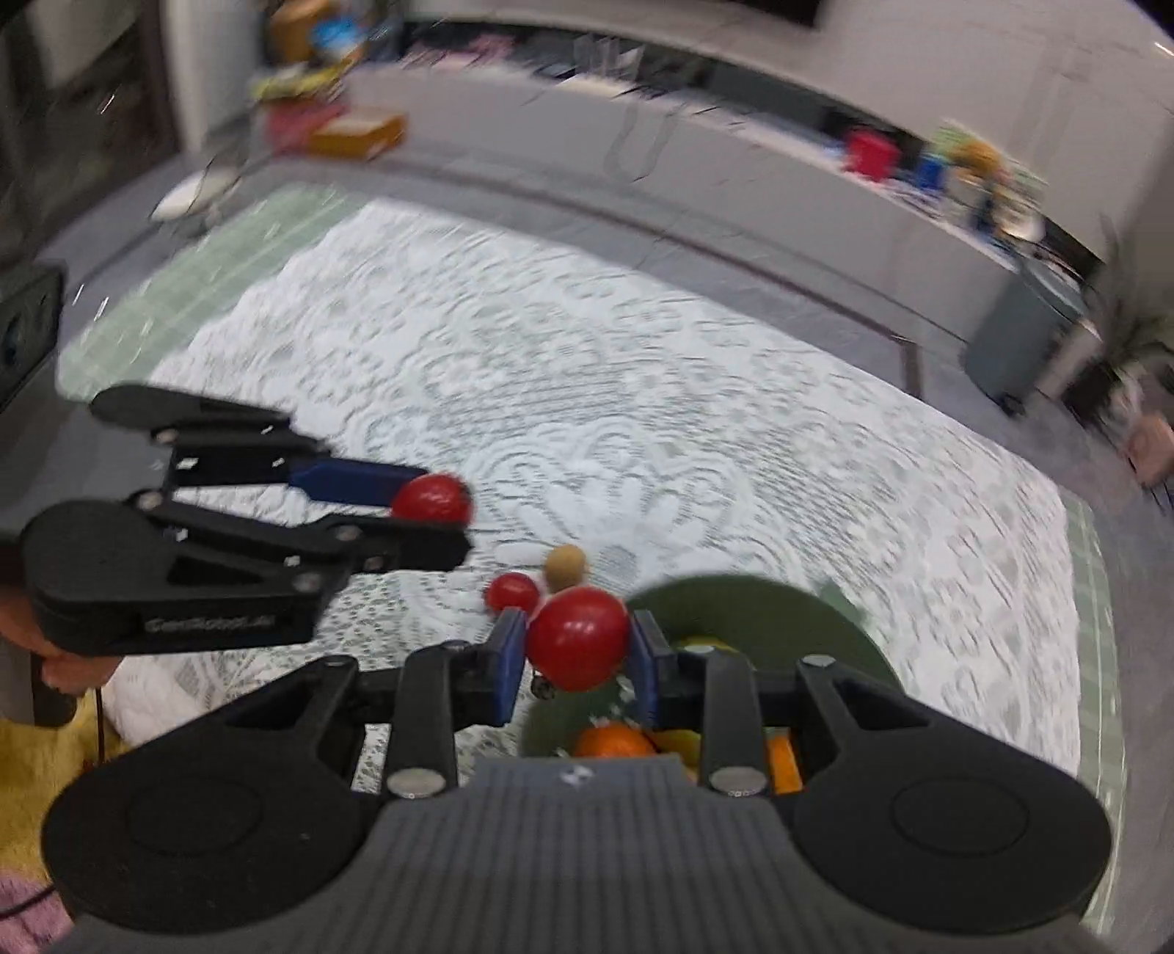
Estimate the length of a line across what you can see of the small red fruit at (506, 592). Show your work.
Physical span ≈ 3.0 cm
Edge pixels: (485, 590), (539, 595)
Span in the image = √((539 − 485)² + (595 − 590)²) = 54 px
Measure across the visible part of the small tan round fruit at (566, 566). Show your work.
Physical span ≈ 2.6 cm
Edge pixels: (543, 574), (586, 560)
Span in the image = √((586 − 543)² + (574 − 560)²) = 45 px
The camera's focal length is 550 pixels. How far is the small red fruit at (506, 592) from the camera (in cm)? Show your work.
Distance = focal length × physical span / span in the image = 550 × 3.0 / 54 = 30.6 cm
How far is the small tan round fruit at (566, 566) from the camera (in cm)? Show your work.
Distance = focal length × physical span / span in the image = 550 × 2.6 / 45 = 31.8 cm
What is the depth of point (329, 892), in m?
0.03
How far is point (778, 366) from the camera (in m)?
0.48
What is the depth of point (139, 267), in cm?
116.9
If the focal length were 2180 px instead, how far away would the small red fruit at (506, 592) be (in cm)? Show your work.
Distance = focal length × physical span / span in the image = 2180 × 3.0 / 54 = 121.1 cm
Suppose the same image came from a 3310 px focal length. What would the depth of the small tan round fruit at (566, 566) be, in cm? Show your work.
Distance = focal length × physical span / span in the image = 3310 × 2.6 / 45 = 191.2 cm
